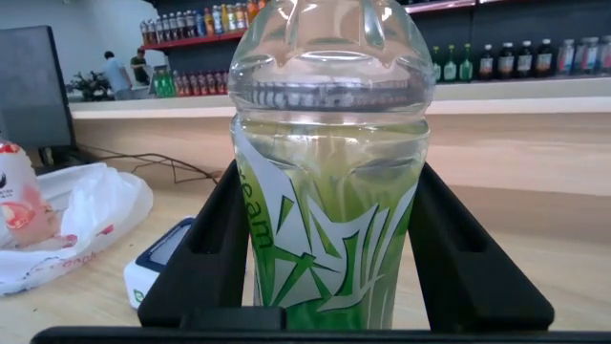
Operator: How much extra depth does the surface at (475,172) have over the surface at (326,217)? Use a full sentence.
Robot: Relative to the camera, the surface at (475,172) is deeper than the surface at (326,217) by 43.2 centimetres.
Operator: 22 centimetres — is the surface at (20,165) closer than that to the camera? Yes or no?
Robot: No.
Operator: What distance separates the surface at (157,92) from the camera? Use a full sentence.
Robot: Along the camera's viewing axis, the surface at (157,92) is 221.3 centimetres out.
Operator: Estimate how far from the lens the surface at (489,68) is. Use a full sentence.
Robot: The camera sees the surface at (489,68) at a depth of 157.2 centimetres.
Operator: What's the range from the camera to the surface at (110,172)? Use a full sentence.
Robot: The distance between the lens and the surface at (110,172) is 56.9 centimetres.
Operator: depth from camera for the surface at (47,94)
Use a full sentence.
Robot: The depth of the surface at (47,94) is 73.9 centimetres.
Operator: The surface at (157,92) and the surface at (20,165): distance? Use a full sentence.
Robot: The actual distance between the surface at (157,92) and the surface at (20,165) is close to 190.6 centimetres.
